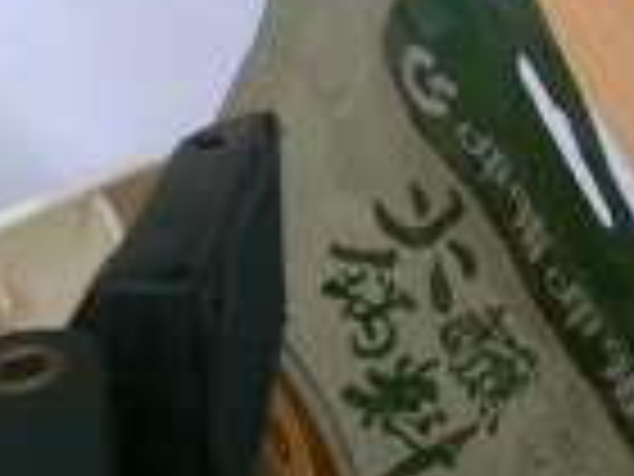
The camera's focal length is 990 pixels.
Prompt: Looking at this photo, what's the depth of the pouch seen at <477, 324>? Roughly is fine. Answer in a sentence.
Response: Relative to the camera, the pouch seen at <477, 324> sits at a depth of 17 centimeters.

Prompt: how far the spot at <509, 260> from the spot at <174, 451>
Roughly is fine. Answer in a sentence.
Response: In the real scene, the spot at <509, 260> and the spot at <174, 451> are separated by 9 centimeters, point to point.

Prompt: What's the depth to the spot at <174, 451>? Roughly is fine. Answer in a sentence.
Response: The camera sees the spot at <174, 451> at a depth of 8 centimeters.

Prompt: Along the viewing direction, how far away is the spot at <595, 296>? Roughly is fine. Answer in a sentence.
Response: The spot at <595, 296> lies at roughly 13 centimeters from the camera.

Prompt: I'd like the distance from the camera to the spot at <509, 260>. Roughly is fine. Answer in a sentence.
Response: The spot at <509, 260> is at a depth of 15 centimeters.

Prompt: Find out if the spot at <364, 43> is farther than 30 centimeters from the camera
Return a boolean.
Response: false

